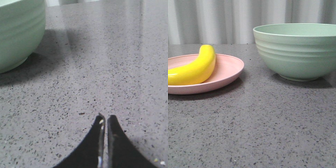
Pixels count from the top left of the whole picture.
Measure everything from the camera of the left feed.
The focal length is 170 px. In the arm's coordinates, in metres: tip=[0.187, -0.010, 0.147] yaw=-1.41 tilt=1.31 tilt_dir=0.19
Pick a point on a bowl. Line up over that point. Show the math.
Bowl: pixel (14, 31)
Going straight down, the gripper lands at: (113, 156)
Gap right in the image ≈ -0.102 m
Gap up in the image ≈ 0.124 m
Image right, in the arm's axes = (cos(yaw), sin(yaw)) = (cos(-1.41), sin(-1.41)) = (0.160, -0.987)
Image up, in the arm's axes = (-sin(yaw), cos(yaw)) = (0.987, 0.160)
Move = gap right * image right + gap up * image up = -0.102 * (0.160, -0.987) + 0.124 * (0.987, 0.160) = (0.106, 0.121) m
Goal = tip + move = (0.187, -0.010) + (0.106, 0.121) = (0.293, 0.111) m
Length of the move = sqrt(0.106^2 + 0.121^2) = 0.161 m
Lined up to begin with (within 0.02 m)? 0.161 >= 0.02, so no
